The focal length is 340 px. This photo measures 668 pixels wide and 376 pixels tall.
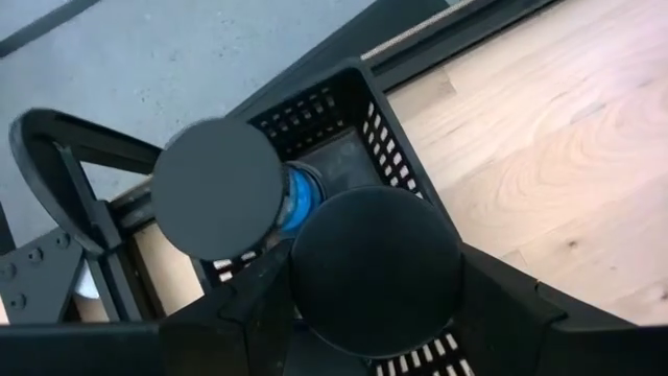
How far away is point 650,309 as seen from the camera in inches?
6.92

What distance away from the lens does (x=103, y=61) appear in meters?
1.236

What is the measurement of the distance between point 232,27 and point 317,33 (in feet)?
1.014

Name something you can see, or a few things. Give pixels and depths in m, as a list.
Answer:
- tray (334,104): 0.178 m

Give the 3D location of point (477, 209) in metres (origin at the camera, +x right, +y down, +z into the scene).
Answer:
(0.080, 0.010, 0.192)

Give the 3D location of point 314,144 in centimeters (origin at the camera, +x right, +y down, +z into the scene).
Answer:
(-1.3, -2.9, 20.6)

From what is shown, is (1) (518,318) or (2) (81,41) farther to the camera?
(2) (81,41)

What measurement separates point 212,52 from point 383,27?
2.701ft

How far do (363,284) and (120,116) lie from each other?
1394 millimetres

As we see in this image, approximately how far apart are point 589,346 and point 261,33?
1.277 meters

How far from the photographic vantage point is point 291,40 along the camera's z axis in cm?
113.8

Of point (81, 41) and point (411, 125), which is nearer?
point (411, 125)

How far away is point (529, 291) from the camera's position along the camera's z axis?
69 mm

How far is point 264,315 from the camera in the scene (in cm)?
7.0

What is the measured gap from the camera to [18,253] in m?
0.203

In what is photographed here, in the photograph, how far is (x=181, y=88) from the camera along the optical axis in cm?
117.9

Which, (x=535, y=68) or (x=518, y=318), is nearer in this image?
(x=518, y=318)

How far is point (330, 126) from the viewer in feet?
0.643
